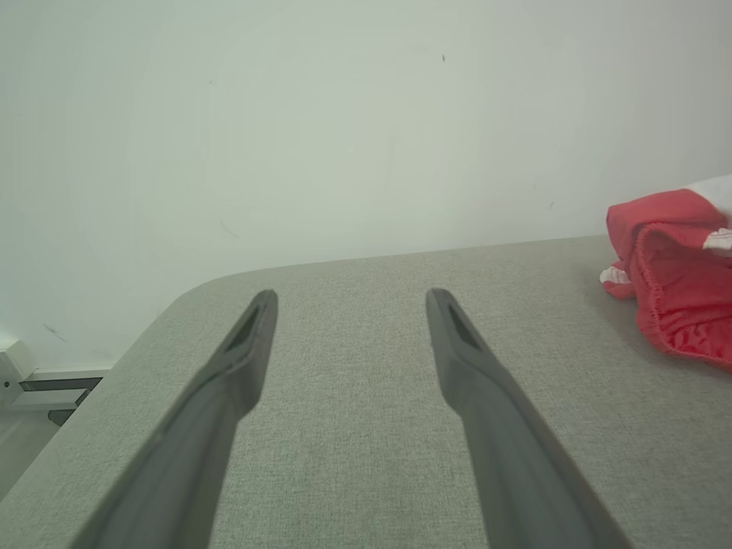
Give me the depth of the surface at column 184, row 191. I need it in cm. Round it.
65 cm

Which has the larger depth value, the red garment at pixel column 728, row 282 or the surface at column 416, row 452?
the red garment at pixel column 728, row 282

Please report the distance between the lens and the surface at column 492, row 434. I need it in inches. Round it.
3 in

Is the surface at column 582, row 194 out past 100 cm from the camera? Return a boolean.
false

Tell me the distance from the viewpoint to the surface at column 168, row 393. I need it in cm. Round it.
32 cm

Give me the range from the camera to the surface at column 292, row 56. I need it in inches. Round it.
23 in

